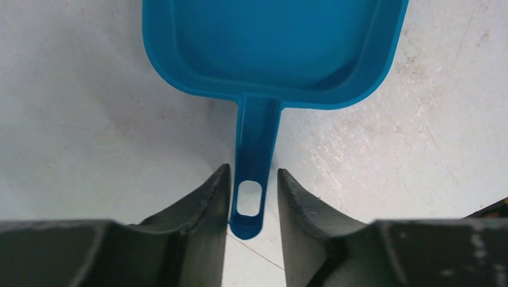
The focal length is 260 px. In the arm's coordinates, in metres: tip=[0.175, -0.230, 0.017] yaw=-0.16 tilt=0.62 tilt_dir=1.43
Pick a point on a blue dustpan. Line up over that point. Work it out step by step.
Blue dustpan: at (272, 55)
Going straight down, the gripper lands at: (252, 175)
Gap right in the picture ≈ 0.011 m
Gap up in the picture ≈ 0.066 m
Picture right, in the arm's axes = (cos(yaw), sin(yaw)) = (cos(-0.16), sin(-0.16)) = (0.987, -0.159)
Picture up, in the arm's axes = (-sin(yaw), cos(yaw)) = (0.159, 0.987)
Move = gap right × picture right + gap up × picture up = 0.011 × (0.987, -0.159) + 0.066 × (0.159, 0.987) = (0.021, 0.063) m
Target = tip + move = (0.175, -0.230) + (0.021, 0.063) = (0.196, -0.167) m
Length of the move = √(0.021² + 0.063²) = 0.066 m
Lined up before the move (within 0.02 m)? 0.066 ≥ 0.02, so no
